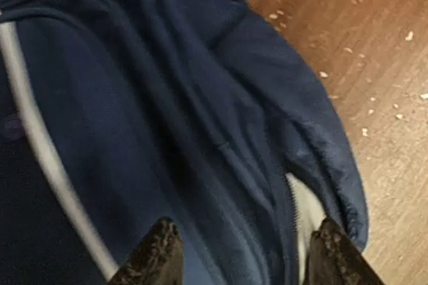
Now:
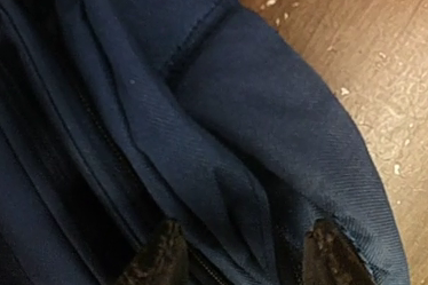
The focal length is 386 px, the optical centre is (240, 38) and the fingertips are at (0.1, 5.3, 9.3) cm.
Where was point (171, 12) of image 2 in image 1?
[209, 15]
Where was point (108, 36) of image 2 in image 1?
[178, 24]
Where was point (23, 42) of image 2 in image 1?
[124, 27]
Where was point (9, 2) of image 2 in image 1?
[114, 4]
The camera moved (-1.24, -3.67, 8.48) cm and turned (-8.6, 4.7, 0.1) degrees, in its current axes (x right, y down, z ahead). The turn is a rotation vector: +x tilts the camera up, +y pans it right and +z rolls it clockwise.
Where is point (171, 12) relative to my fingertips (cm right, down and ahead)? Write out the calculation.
In image 1: (209, 15)
Lens distortion: small
With the camera's turn undone = (209, 15) rotated by (8.6, -4.7, -0.1) degrees = (176, -45)
Disparity in y = -45 - 12 = -57 px
Pixels from centre = -45 - 38 = -83 px
Depth = (focal length · move down - pixels from centre · move ahead) / disparity = (386 · (-3.67) - (-83) · 8.48) / (-57) = (-1416.62 - (-703.84)) / (-57) = -712.78 / (-57) = 12.5 cm
Right of the camera = (x - centre x) · depth / focal length = (171 - 240) · 12.5 / 386 = -2.2 cm
Down from the camera = (y - centre y) · depth / focal length = (12 - 38) · 12.5 / 386 = -0.8 cm
Offset = (right, down, depth) - fingertips = (-2.2, -0.8, 12.5) - (0.1, 5.3, 9.3) = (-2.3, -6.1, 3.2) cm
Between the fingers? no
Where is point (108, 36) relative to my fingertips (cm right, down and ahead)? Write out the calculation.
In image 1: (178, 24)
Lens distortion: small
With the camera's turn undone = (178, 24) rotated by (8.6, -4.7, -0.1) degrees = (144, -35)
Disparity in y = -35 - 36 = -71 px
Pixels from centre = -35 - 38 = -73 px
Depth = (focal length · move down - pixels from centre · move ahead) / disparity = (386 · (-3.67) - (-73) · 8.48) / (-71) = (-1416.62 - (-619.04)) / (-71) = -797.58 / (-71) = 11.2 cm
Right of the camera = (x - centre x) · depth / focal length = (108 - 240) · 11.2 / 386 = -3.8 cm
Down from the camera = (y - centre y) · depth / focal length = (36 - 38) · 11.2 / 386 = -0.1 cm
Offset = (right, down, depth) - fingertips = (-3.8, -0.1, 11.2) - (0.1, 5.3, 9.3) = (-3.9, -5.4, 1.9) cm
Between the fingers? no
